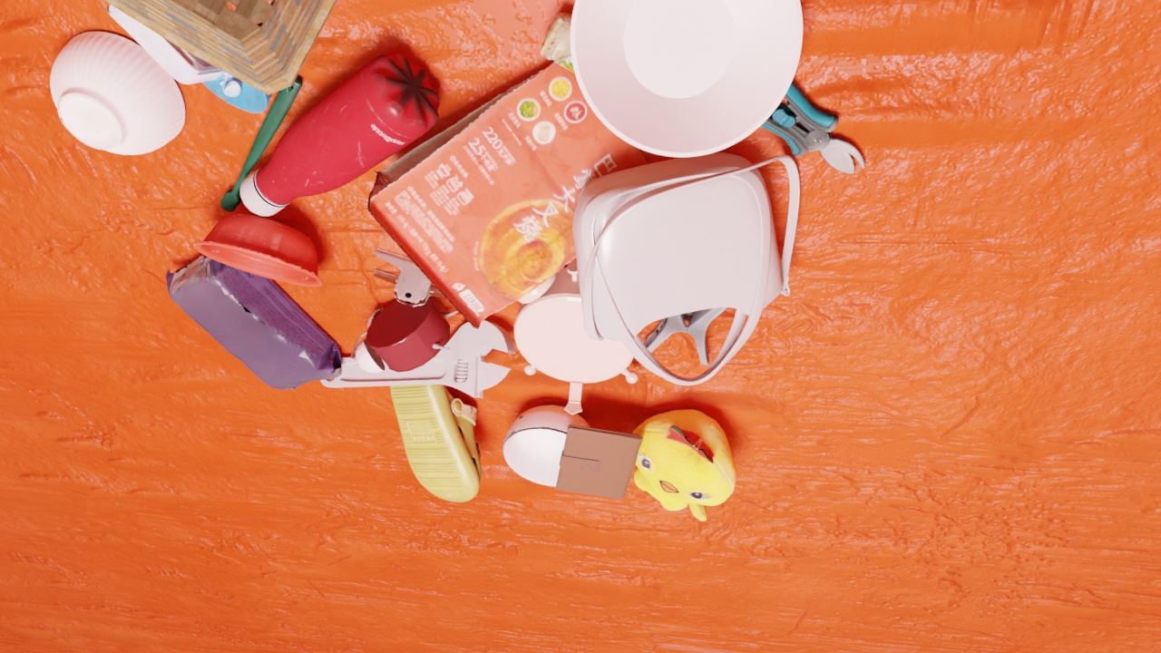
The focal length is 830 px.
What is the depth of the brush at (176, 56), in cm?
71.3
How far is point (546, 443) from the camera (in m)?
0.987
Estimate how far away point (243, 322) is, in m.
0.936
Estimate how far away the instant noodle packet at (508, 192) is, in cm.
75.4
